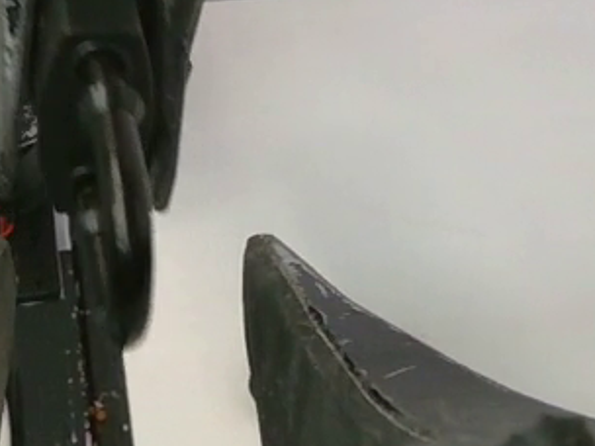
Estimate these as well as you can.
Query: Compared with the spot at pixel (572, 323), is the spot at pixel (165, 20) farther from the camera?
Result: no
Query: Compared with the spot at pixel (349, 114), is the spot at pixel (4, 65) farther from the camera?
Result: no
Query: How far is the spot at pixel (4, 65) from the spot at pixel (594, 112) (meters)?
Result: 0.661 m
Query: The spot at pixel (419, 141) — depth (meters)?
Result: 0.712 m
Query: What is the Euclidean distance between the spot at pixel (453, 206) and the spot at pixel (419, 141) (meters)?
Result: 0.069 m
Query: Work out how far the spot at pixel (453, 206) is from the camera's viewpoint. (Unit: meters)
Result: 0.671 m
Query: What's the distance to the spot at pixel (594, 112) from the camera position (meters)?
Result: 0.760 m
